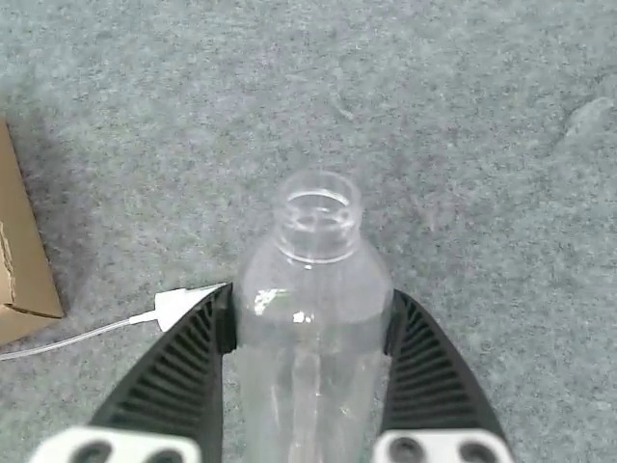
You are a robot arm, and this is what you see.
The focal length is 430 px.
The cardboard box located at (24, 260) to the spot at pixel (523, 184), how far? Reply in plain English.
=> They're about 31.4 cm apart.
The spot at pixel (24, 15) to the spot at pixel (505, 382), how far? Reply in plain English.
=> They're about 43.7 cm apart.
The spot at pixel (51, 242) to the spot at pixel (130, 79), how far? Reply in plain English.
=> They're about 12.9 cm apart.
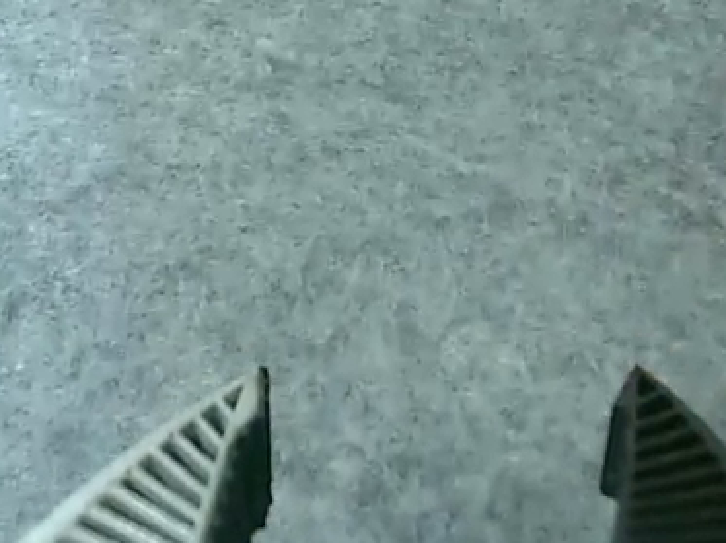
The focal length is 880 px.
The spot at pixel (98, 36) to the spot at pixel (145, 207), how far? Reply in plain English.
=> They're about 5.9 cm apart.
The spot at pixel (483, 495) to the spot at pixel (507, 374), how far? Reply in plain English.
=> They're about 2.7 cm apart.
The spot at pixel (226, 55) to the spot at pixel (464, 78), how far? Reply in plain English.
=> They're about 6.5 cm apart.
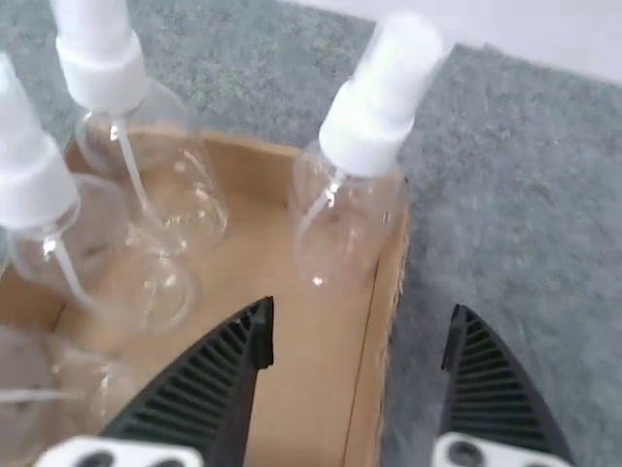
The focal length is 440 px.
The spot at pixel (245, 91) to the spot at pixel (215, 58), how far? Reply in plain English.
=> They're about 3.7 cm apart.
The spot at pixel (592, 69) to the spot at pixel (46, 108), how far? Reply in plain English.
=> They're about 34.9 cm apart.
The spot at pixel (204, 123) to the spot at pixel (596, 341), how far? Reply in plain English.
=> They're about 24.9 cm apart.
